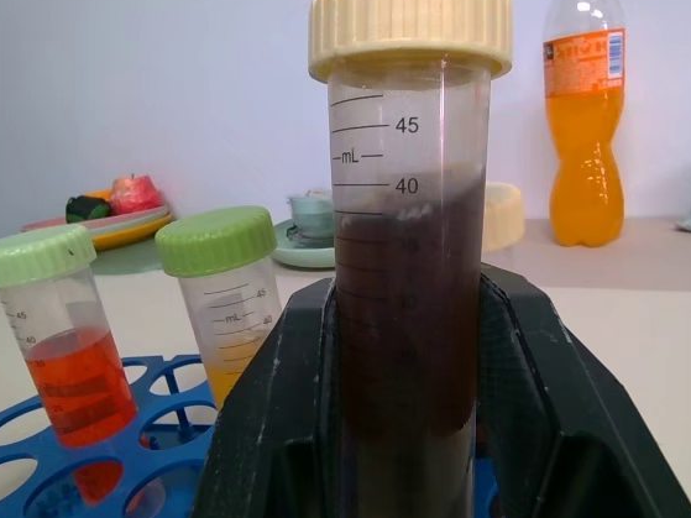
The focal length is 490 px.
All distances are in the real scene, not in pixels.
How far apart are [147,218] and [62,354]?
1.903 ft

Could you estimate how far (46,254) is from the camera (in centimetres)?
15.5

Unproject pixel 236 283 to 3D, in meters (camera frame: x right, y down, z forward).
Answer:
(-0.030, 0.007, 0.137)

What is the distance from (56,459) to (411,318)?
156 millimetres

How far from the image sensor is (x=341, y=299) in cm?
8.4

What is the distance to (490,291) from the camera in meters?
0.08

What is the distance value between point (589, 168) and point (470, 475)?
1.272ft

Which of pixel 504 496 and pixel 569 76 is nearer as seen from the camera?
pixel 504 496

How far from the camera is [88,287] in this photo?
169 mm

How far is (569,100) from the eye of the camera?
40.0cm

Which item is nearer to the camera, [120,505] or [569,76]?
[120,505]

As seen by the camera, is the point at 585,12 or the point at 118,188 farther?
the point at 118,188

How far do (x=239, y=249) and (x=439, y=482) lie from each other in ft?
0.26

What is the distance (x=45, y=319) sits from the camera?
0.525ft

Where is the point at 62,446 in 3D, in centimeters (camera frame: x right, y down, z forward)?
(-10.2, 6.8, 17.6)

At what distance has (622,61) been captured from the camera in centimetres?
38.1

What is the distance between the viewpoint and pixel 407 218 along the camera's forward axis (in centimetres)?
7.5

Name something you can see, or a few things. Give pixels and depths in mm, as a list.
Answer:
- dark-liquid test tube (406, 331): 78 mm
